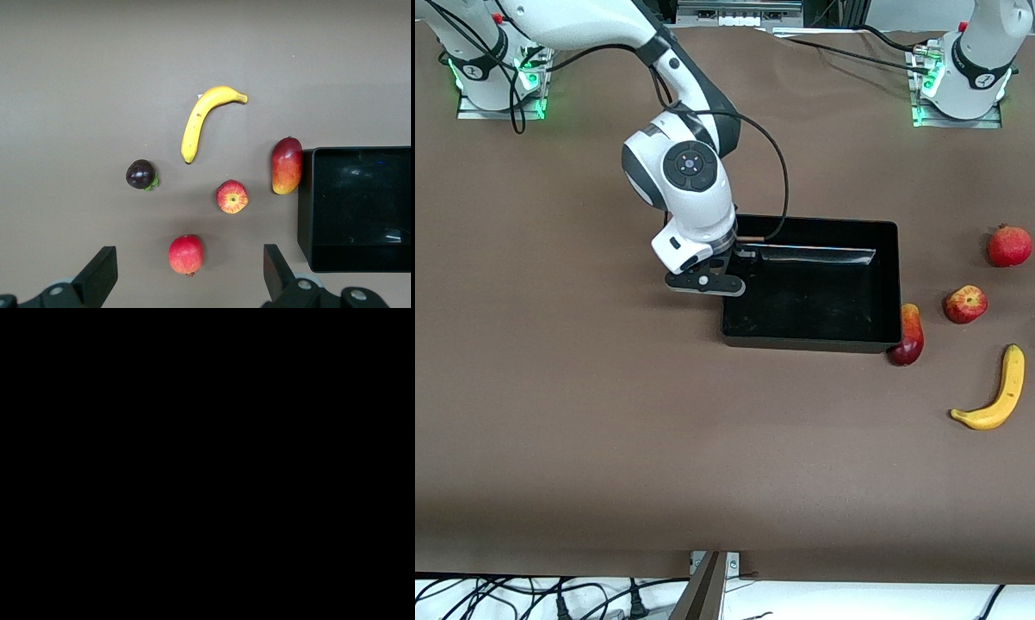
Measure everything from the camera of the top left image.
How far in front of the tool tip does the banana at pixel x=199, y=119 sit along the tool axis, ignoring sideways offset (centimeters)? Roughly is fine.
Around 36 cm
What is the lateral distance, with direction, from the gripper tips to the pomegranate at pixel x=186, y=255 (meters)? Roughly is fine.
0.03 m to the left
